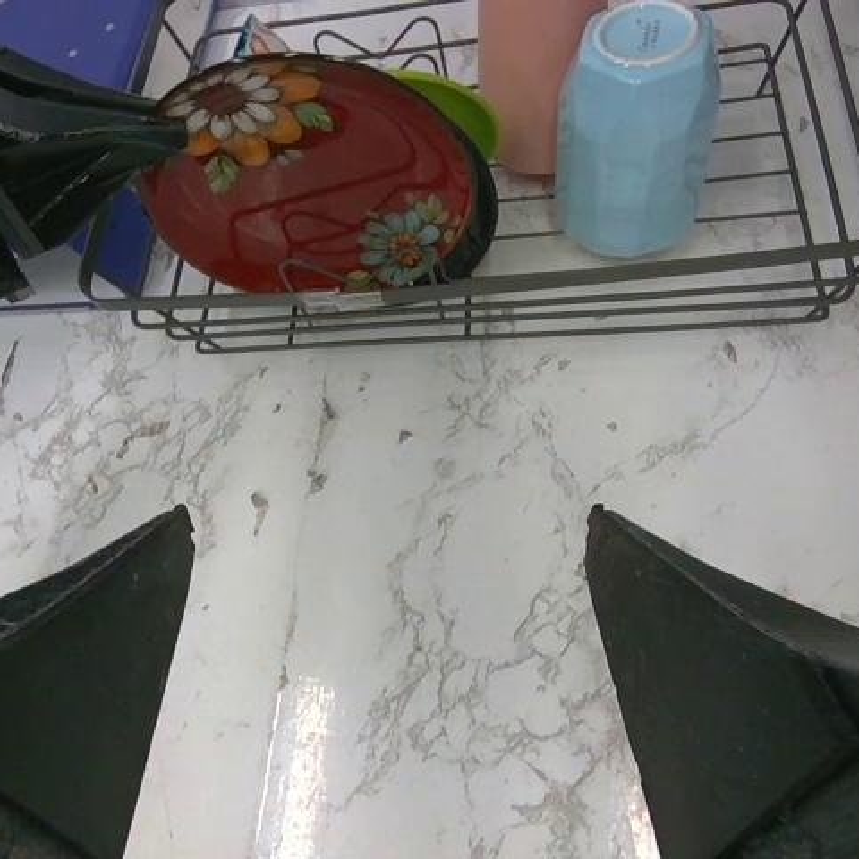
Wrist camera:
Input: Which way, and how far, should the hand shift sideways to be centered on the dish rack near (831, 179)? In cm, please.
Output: right: 25.6 cm
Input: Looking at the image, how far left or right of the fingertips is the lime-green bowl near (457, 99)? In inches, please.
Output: right: 1.4 in
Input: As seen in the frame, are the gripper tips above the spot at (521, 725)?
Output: yes
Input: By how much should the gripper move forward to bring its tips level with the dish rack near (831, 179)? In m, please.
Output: 0.288 m
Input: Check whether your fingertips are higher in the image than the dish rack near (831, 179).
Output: no
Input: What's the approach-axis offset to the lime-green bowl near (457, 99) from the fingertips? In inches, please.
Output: 11.5 in
